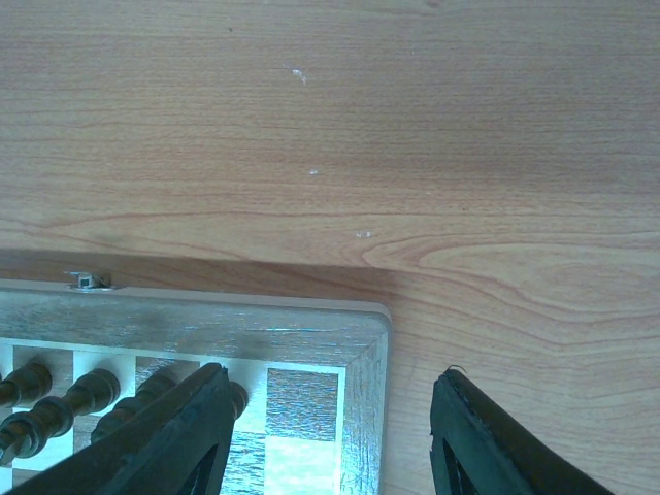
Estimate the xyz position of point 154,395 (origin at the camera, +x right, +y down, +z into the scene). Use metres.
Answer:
(-0.074, 0.062, 0.167)

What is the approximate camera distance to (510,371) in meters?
0.188

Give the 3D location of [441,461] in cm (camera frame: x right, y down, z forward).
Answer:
(2.3, 4.4, 8.3)

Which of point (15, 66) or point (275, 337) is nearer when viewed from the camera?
point (275, 337)

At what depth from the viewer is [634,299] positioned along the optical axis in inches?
7.08

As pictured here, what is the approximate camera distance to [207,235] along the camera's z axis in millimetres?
200

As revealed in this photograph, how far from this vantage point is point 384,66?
0.611 ft

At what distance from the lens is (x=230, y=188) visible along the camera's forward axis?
7.76 inches

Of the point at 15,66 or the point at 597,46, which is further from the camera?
the point at 15,66

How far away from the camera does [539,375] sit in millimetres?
186

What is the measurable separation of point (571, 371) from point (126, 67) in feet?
0.851

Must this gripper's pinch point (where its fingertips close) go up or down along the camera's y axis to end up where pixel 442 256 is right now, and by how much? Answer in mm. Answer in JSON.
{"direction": "up", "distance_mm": 29}

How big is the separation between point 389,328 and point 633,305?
0.113 metres

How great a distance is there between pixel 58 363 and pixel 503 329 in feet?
0.680

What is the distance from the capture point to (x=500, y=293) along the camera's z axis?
186mm

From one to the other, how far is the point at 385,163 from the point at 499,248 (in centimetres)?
6.6

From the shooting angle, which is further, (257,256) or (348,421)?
(257,256)

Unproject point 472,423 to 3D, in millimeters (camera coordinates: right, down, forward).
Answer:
(23, 29, 66)

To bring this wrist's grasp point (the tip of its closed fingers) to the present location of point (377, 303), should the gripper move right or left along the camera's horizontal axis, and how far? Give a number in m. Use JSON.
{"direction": "right", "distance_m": 0.021}

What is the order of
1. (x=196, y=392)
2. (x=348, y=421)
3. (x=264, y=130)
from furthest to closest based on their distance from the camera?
1. (x=264, y=130)
2. (x=348, y=421)
3. (x=196, y=392)

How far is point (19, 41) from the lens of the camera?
0.205 meters

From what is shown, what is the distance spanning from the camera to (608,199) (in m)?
0.179

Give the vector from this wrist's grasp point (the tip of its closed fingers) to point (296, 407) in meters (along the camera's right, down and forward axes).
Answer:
(-0.016, 0.036, 0.078)

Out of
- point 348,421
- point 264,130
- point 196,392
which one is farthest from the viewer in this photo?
point 264,130

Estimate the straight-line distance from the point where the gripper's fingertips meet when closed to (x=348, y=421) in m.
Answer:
0.087

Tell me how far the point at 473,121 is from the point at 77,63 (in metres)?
0.197

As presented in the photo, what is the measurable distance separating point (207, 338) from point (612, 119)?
0.665 feet
